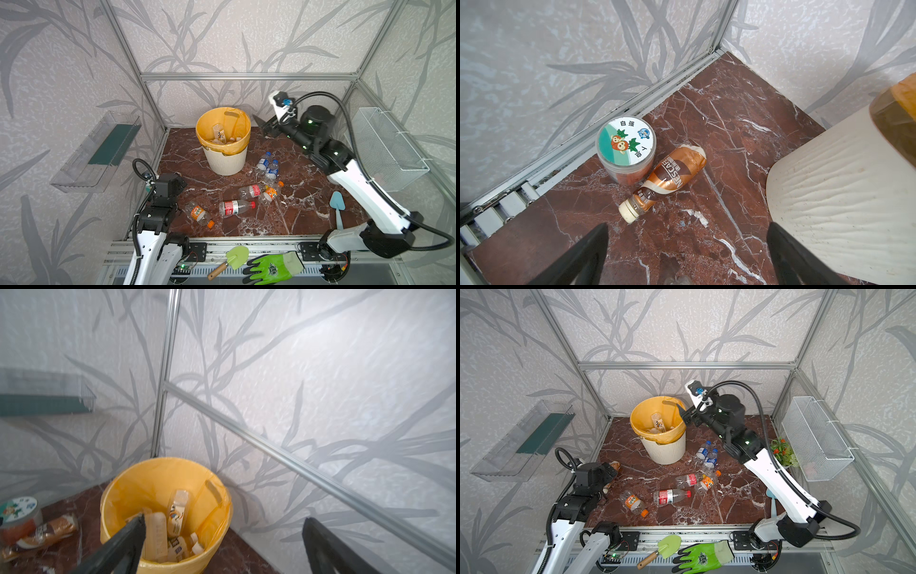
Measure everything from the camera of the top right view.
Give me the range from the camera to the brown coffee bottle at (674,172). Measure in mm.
263
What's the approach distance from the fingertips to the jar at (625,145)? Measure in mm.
142
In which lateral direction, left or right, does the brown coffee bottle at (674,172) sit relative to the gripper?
left
